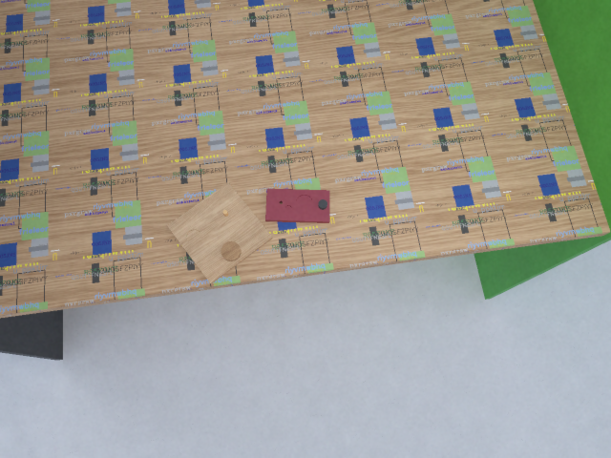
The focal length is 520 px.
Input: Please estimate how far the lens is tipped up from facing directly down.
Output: 18 degrees
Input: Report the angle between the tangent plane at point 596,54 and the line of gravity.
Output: 0 degrees
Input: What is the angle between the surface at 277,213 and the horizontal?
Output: 0 degrees
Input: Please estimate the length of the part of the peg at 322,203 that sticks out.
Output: 0.012 meters
